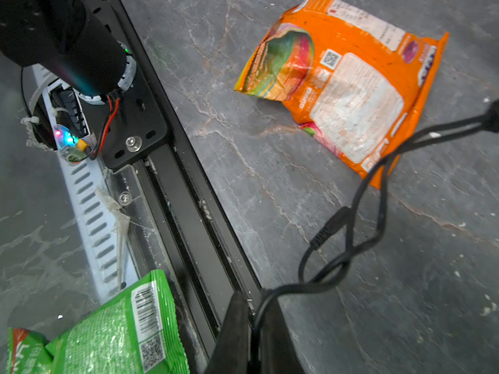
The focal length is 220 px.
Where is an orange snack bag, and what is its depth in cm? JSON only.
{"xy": [348, 71], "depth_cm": 16.4}
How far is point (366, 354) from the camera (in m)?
0.16
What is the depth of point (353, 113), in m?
0.17
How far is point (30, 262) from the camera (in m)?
0.21
